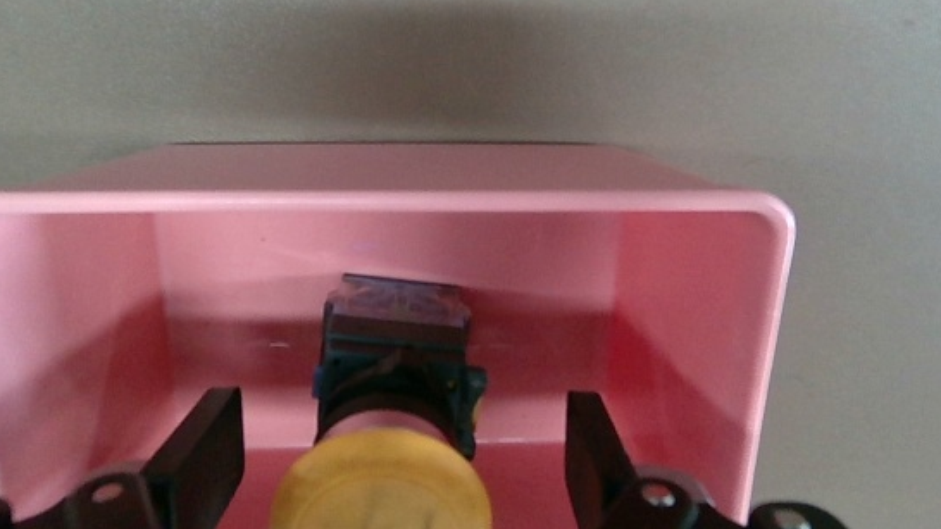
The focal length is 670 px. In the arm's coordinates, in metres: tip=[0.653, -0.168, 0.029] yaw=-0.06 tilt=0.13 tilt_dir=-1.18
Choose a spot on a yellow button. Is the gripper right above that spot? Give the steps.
Yellow button: at (381, 512)
Where the gripper would land: (409, 354)
Gap right in the picture ~ -0.004 m
Gap up in the picture ~ 0.016 m, after correcting for the viewing angle (in raw pixels, the point is below the landing spot)
Picture right, in the arm's axes = (cos(yaw), sin(yaw)) = (cos(-0.06), sin(-0.06)) = (0.998, -0.060)
Picture up, in the arm's axes = (-sin(yaw), cos(yaw)) = (0.060, 0.998)
Move = gap right * picture right + gap up * picture up = -0.004 * (0.998, -0.060) + 0.016 * (0.060, 0.998) = (-0.003, 0.016) m
Target = tip + move = (0.653, -0.168) + (-0.003, 0.016) = (0.650, -0.152) m
Length of the move = sqrt((-0.003)**2 + 0.016**2) = 0.016 m
Lined up (within 0.02 m)? 0.016 < 0.02, so yes
